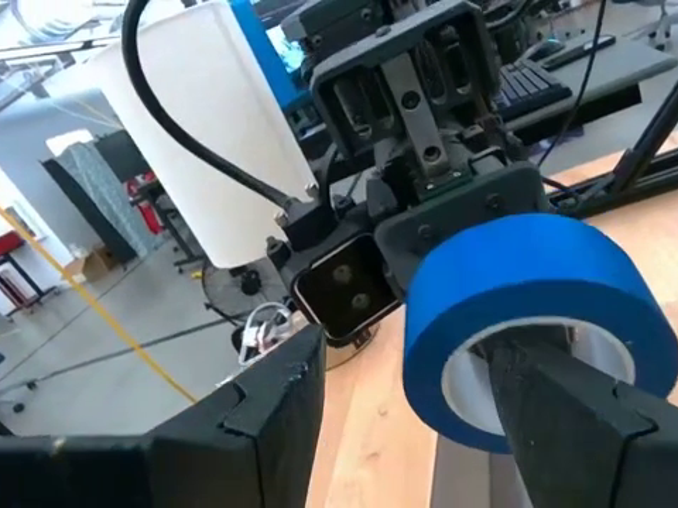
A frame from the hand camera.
Robot, how far up or down in your own frame do you need to shift to line up with the blue tape roll @ (531, 268) in cm? No need to be exact. Write numbers in words. Answer: Up: two centimetres.
Do we move right or left to line up with the blue tape roll @ (531, 268)? Answer: Right.
